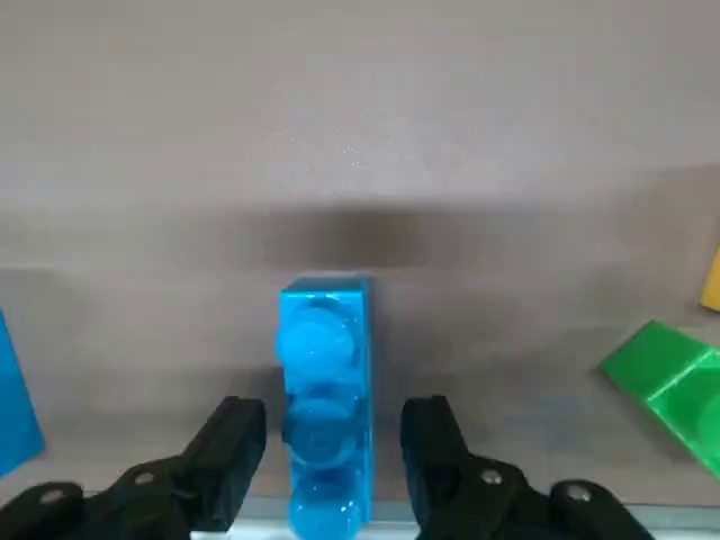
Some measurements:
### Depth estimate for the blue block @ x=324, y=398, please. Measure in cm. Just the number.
15.0

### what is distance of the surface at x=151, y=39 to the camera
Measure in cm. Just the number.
18.5

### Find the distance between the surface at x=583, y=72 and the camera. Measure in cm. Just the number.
17.6

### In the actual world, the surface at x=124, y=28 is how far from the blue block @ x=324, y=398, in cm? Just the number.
17.7

